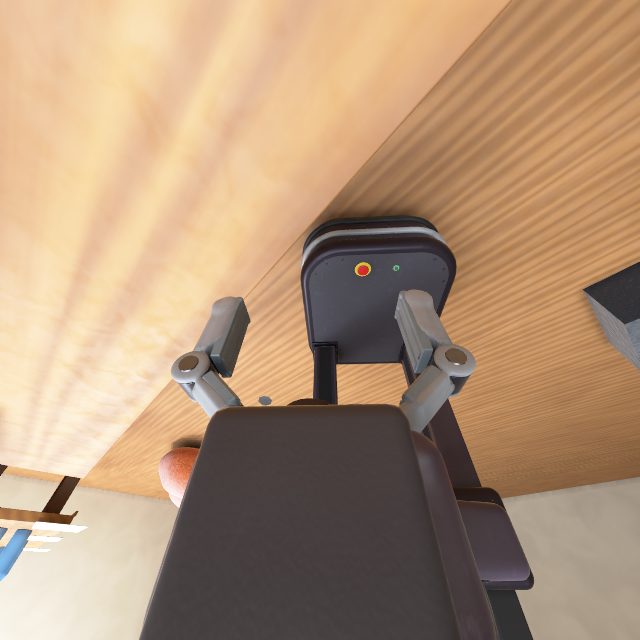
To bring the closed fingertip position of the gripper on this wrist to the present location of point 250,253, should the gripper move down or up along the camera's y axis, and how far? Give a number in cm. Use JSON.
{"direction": "up", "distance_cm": 4.5}

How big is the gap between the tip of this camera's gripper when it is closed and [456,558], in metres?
0.093

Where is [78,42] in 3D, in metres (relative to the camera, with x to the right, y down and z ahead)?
(-0.117, -0.134, 0.123)

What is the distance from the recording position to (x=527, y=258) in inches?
40.41

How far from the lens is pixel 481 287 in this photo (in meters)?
1.129

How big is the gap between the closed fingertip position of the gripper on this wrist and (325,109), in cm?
11.0

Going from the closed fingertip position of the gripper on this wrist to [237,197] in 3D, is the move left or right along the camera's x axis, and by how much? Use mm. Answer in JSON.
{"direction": "left", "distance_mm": 56}

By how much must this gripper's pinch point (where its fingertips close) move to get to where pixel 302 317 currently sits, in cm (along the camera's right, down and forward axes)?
(-8.8, -0.5, 114.9)

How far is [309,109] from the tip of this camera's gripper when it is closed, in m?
0.110

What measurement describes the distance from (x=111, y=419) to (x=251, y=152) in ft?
1.547

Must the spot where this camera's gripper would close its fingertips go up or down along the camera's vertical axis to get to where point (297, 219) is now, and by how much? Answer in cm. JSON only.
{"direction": "up", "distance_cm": 6.5}

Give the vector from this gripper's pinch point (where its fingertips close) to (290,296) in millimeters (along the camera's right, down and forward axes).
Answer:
(-137, -102, 1057)

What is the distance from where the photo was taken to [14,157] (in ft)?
0.515

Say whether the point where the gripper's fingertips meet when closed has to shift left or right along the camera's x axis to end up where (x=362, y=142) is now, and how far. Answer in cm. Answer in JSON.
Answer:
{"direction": "right", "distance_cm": 2.4}

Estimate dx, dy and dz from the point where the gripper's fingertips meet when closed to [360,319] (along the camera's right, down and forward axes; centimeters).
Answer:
(14.3, 0.5, 77.9)

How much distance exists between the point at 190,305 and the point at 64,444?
0.514 metres

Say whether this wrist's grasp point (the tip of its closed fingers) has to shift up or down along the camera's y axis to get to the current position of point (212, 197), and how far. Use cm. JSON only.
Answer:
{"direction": "up", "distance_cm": 7.6}

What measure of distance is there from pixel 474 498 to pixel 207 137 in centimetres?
79.1

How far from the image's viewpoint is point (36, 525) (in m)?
1.217

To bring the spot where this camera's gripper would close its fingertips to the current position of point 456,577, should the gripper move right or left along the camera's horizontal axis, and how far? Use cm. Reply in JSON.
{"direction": "right", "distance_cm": 2.1}
